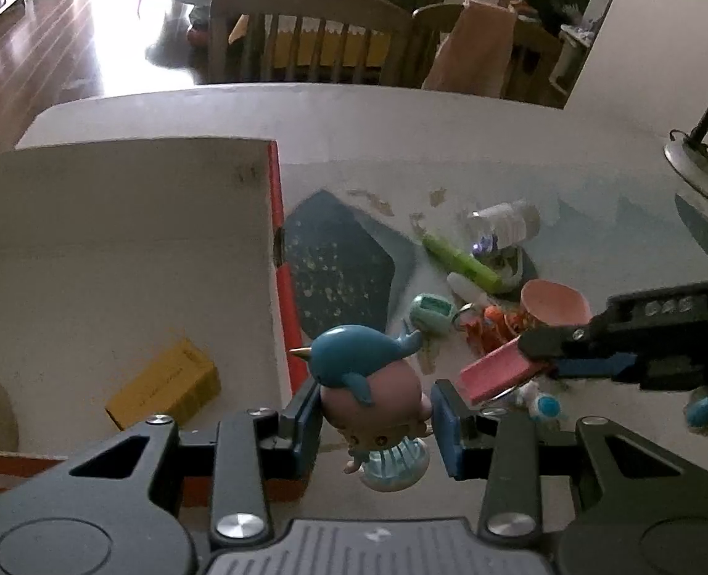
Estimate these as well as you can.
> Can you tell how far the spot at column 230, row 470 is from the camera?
Roughly 8 cm
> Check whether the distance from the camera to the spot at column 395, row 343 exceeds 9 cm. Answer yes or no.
Yes
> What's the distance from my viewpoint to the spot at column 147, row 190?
Roughly 30 cm
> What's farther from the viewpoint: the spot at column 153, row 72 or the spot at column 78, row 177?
The spot at column 153, row 72
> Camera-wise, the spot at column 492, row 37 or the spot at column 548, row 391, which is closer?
The spot at column 548, row 391
